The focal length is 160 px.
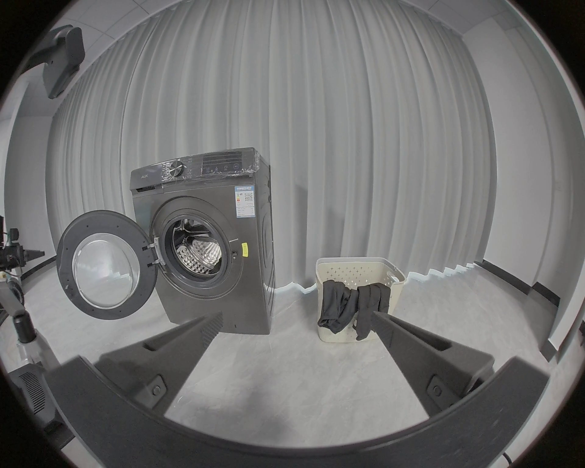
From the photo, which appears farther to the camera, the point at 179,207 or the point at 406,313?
the point at 406,313

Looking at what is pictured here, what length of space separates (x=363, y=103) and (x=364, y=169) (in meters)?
0.430

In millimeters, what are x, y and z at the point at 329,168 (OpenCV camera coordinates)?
(227, -400, 925)

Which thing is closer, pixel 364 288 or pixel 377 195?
pixel 364 288

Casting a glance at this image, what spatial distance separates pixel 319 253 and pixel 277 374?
763 millimetres

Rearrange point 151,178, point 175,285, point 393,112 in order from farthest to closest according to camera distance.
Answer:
point 393,112 → point 175,285 → point 151,178

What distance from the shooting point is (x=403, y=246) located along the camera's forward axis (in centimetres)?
102.9

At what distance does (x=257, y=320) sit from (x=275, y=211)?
613 millimetres

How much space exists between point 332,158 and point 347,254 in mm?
623

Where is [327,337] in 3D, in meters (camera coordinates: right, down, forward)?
(0.164, 0.490, 0.655)

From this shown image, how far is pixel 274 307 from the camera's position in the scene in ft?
3.088

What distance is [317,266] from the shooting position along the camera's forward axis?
0.727 metres

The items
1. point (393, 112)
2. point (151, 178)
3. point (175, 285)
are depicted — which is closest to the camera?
point (151, 178)

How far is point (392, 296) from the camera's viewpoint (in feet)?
1.862

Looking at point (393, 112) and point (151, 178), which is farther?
point (393, 112)

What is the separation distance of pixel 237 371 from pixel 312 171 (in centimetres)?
108.4

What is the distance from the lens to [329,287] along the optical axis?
550 millimetres

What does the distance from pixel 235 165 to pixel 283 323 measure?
0.812m

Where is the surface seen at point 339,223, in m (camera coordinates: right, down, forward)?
(0.297, -0.062, 0.981)

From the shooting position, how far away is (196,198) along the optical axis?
1.719 feet

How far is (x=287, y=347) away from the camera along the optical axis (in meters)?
0.655

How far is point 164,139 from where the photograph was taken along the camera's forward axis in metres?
0.809

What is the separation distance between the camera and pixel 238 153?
0.486 m
